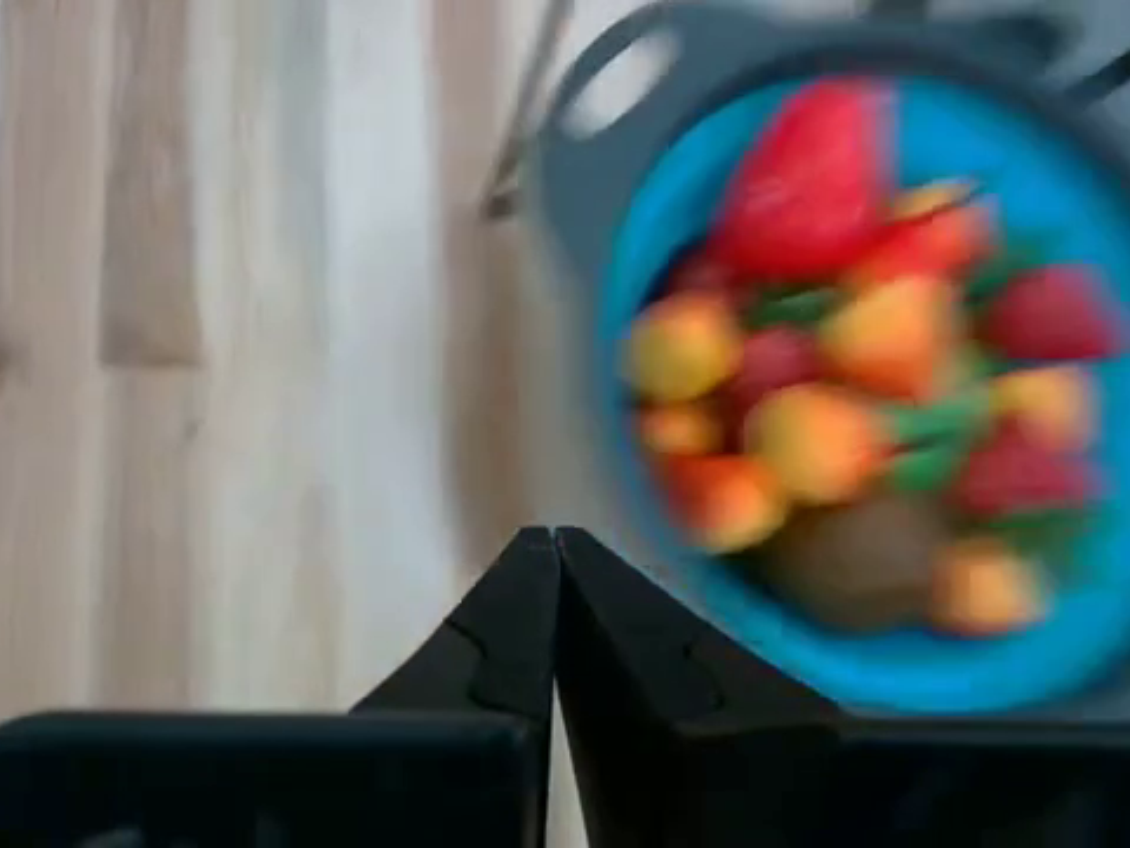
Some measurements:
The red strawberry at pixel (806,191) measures 0.043 meters across.
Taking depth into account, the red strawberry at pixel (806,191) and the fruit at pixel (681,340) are 0.054 meters apart.
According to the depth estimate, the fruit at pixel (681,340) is 0.221 meters from the camera.
